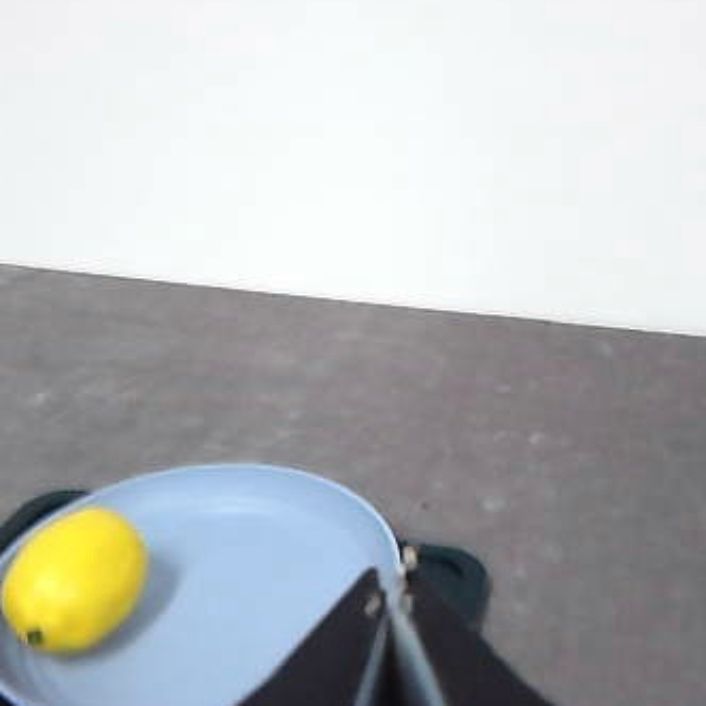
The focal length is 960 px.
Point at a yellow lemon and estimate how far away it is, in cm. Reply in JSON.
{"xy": [73, 581], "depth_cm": 42.1}
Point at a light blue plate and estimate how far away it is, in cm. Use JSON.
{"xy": [258, 547], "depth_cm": 50.6}
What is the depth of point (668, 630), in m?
0.472
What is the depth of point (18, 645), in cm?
43.9
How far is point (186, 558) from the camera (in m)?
0.500
